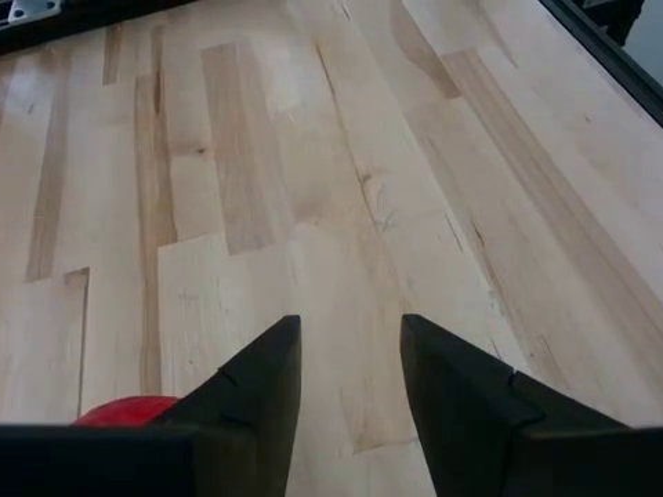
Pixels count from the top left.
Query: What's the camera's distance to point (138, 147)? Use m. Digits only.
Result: 0.324
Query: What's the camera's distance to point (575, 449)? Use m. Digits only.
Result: 0.048
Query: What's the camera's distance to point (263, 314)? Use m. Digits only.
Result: 0.242
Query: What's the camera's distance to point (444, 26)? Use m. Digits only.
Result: 0.360
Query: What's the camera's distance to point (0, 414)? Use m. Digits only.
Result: 0.225
